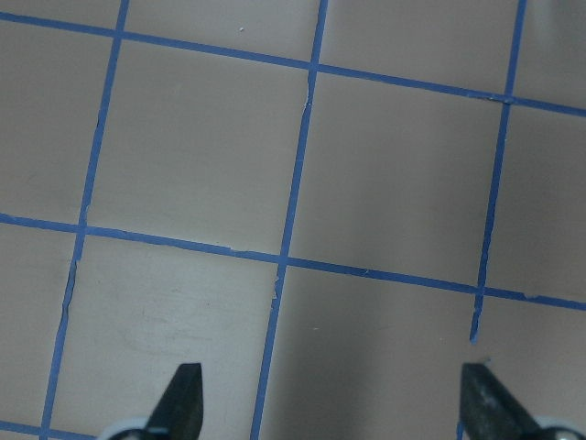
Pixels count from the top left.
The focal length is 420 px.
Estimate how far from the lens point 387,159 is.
0.519 meters
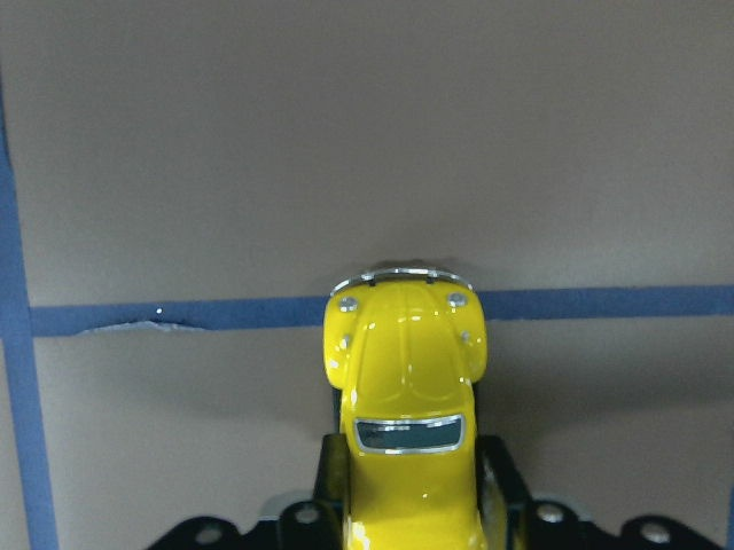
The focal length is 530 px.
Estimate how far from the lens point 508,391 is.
0.176 meters
